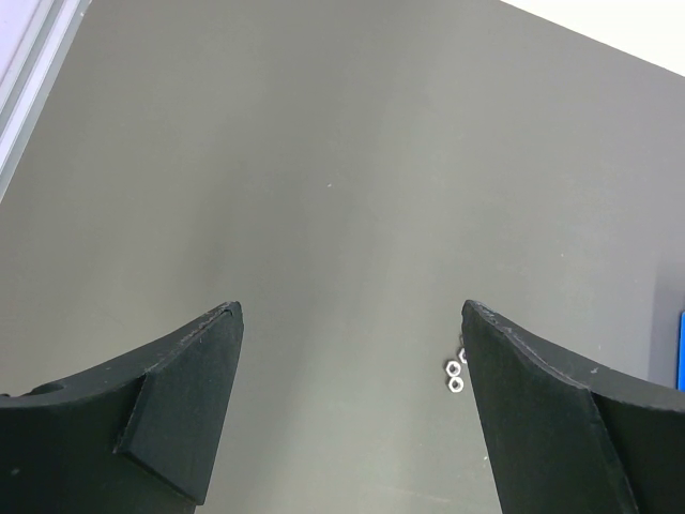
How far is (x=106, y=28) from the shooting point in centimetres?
37.0

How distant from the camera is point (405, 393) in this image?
0.369 metres

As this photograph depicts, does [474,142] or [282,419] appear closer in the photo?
[282,419]

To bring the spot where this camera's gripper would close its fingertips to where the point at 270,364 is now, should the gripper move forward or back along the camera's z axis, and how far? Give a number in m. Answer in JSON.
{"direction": "forward", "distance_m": 0.201}

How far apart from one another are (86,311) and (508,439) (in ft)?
1.098

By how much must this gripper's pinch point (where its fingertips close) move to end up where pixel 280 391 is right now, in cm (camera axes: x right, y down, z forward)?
(-5.7, 9.2, 19.9)

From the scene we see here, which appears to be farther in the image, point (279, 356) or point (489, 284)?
point (489, 284)

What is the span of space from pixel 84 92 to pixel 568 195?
1.558 ft

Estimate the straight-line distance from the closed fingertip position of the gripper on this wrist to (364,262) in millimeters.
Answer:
233

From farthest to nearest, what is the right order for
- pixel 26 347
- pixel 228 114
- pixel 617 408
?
pixel 228 114
pixel 26 347
pixel 617 408

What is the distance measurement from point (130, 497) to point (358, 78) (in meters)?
0.404

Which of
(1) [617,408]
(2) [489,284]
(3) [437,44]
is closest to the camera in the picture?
(1) [617,408]

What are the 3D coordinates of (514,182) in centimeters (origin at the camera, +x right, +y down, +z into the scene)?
(17.1, -7.7, 42.8)

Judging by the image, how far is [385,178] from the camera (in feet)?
1.312

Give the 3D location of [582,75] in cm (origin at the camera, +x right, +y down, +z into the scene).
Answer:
(26.7, -20.7, 47.0)

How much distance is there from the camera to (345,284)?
374 mm

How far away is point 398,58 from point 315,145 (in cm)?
13.3

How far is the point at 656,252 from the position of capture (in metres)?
0.451

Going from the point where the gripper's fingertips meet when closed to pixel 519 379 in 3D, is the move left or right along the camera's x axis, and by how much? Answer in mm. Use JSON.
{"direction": "right", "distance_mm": 39}

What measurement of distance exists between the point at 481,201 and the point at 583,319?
15.8 cm

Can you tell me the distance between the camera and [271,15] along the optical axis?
0.405m

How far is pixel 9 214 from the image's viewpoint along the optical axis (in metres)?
0.329

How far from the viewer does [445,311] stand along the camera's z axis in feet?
1.279

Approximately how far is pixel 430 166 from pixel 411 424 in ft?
0.794

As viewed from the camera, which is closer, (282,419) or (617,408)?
(617,408)

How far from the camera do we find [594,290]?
0.427 m

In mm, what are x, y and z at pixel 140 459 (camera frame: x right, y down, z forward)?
(-40, 39, 79)
